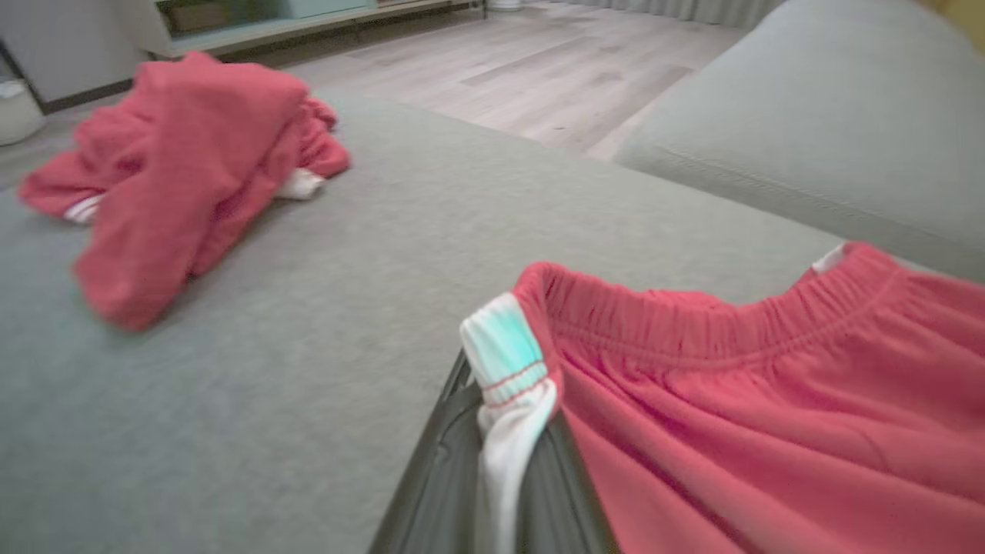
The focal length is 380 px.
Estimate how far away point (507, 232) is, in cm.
20.3
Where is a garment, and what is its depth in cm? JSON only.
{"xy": [189, 152], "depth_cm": 16.4}
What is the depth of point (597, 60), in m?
1.834
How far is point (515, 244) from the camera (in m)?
0.196
